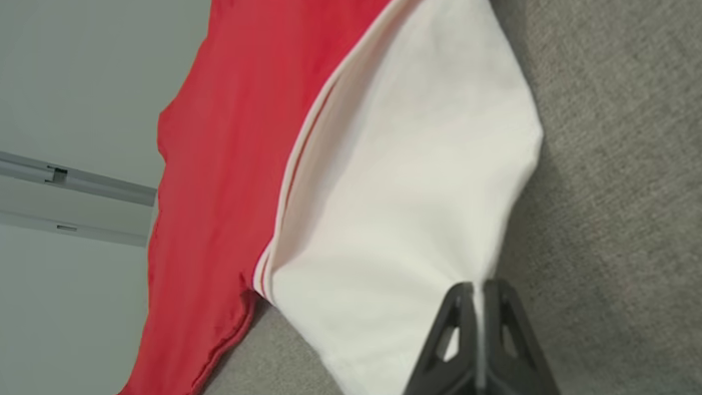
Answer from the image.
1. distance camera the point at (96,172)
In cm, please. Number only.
103.2
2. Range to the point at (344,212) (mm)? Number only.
161
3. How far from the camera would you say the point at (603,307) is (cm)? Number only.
9.9
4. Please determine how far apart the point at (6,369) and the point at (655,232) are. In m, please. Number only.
0.957
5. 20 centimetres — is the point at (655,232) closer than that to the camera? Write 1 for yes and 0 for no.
1
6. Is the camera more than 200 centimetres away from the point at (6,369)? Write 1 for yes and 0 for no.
0
